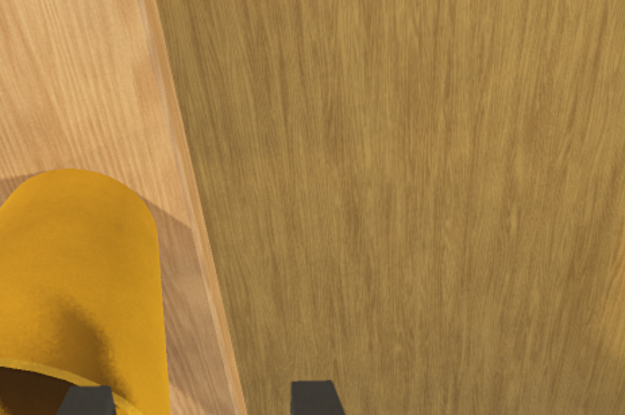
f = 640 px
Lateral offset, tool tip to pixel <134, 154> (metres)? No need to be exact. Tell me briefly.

The lateral shift required before the jaws line up with pixel <134, 154> is 0.03 metres left.

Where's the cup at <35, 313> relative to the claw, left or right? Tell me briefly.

To bring the tool in line with the cup at <35, 313>, nudge it left.

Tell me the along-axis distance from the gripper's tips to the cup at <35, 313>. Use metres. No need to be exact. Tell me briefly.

Looking down the gripper's axis, the fingertips are behind the cup at <35, 313> by 0.04 metres.

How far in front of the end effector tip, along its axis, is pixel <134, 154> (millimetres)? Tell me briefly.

The axial distance from the jaws to pixel <134, 154> is 126 millimetres.

